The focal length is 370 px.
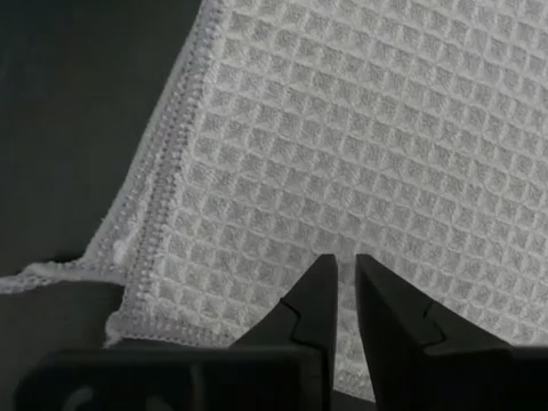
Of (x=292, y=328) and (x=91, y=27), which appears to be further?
(x=91, y=27)

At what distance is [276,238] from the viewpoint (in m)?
0.13

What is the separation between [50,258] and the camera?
0.12 meters

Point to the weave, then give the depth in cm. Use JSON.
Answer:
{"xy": [425, 171], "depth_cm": 12.3}

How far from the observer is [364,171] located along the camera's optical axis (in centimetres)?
12.3

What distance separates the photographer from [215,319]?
12.7cm

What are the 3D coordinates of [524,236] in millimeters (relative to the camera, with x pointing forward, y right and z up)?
(127, 93, -12)

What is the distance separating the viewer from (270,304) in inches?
5.01

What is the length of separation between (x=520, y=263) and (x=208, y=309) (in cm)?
11.5

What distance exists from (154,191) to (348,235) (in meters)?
0.07

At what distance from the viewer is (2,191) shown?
0.12 m

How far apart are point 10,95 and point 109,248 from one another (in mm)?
54

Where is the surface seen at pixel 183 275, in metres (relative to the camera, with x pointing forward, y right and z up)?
(0.126, -0.030, -0.023)

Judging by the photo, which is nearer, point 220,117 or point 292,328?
point 292,328

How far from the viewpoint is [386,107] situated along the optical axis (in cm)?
12.1

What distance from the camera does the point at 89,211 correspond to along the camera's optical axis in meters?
0.12

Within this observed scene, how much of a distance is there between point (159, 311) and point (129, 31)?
0.293 ft
